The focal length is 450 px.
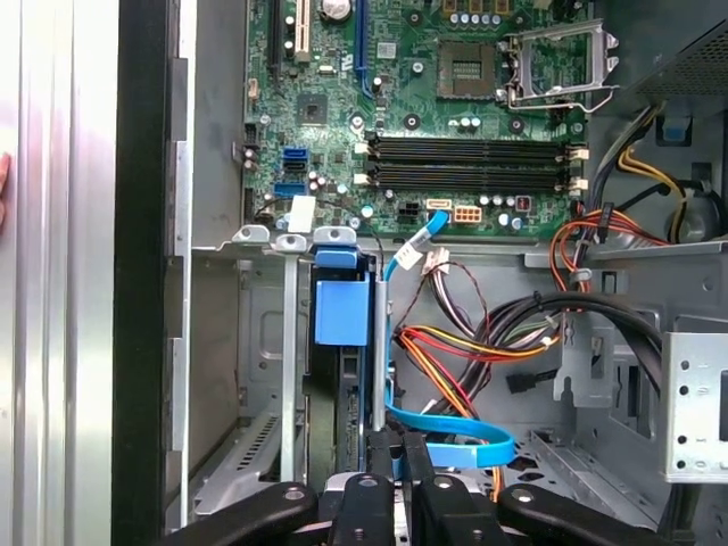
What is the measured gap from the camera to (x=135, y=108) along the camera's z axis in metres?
0.166

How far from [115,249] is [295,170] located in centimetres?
17.0

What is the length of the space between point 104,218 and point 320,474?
0.271 meters

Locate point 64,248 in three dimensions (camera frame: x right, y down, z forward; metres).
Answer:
(-0.231, -0.024, 0.343)

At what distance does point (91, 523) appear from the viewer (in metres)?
0.345

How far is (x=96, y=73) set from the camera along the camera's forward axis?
13.45 inches

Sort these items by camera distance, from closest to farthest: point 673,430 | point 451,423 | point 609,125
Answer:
1. point 673,430
2. point 451,423
3. point 609,125

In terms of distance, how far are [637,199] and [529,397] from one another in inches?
6.56

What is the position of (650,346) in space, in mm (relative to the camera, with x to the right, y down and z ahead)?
(145, 34, 226)

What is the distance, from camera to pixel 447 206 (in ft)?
1.031

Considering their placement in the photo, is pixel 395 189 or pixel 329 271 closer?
pixel 329 271

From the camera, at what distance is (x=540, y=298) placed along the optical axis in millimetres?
280

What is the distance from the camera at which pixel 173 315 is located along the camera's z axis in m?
0.172

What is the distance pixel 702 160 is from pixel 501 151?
155 mm

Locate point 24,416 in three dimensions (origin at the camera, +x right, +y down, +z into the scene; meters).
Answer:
(-0.262, 0.106, 0.343)

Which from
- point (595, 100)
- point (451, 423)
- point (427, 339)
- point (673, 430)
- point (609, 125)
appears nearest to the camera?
point (673, 430)

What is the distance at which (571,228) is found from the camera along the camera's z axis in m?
0.300

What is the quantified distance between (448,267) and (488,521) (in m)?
0.249

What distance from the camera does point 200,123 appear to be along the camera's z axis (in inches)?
9.28

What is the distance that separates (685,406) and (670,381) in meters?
0.012

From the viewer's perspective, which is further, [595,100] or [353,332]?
[595,100]

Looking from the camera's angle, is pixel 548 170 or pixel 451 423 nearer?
pixel 451 423

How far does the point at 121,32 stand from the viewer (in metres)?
0.165
